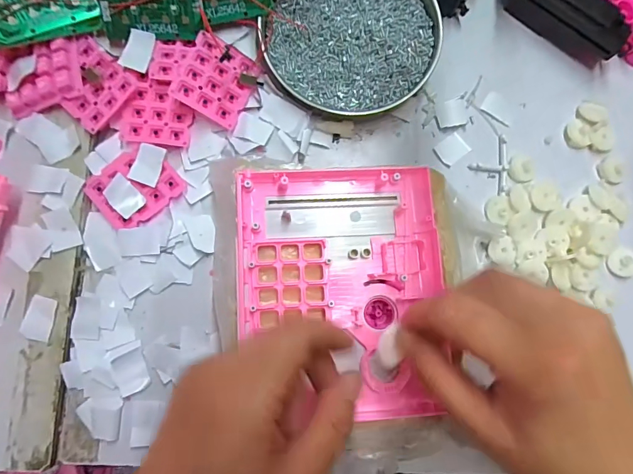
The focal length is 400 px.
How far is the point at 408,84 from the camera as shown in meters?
0.307

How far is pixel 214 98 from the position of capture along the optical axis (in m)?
0.295

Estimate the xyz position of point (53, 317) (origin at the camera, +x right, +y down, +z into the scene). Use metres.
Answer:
(-0.182, 0.056, 0.277)

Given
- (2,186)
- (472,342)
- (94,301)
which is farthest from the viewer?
(94,301)

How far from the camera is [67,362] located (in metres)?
0.279

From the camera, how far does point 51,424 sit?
0.272 metres

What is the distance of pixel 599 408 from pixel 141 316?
0.895ft

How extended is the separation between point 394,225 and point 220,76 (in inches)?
6.66

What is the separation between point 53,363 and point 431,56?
0.354 metres

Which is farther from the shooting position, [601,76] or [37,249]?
[601,76]

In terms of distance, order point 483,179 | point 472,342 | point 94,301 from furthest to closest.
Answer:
point 483,179, point 94,301, point 472,342

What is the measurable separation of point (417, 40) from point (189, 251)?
23.7cm

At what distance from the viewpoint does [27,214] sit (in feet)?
0.936

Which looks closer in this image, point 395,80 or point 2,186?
point 2,186

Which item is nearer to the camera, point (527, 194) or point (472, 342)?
point (472, 342)

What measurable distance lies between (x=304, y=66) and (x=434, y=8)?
10.9 cm

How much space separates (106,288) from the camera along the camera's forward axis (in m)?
0.291

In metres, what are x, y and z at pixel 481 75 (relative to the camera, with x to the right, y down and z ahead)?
(0.135, -0.133, 0.327)

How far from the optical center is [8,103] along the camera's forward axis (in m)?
0.288

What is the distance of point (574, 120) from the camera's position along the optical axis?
0.326 metres

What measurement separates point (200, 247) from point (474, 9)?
0.297 metres

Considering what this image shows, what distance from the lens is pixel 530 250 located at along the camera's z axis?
305mm

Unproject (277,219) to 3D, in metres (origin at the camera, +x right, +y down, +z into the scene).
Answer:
(-0.027, -0.012, 0.275)
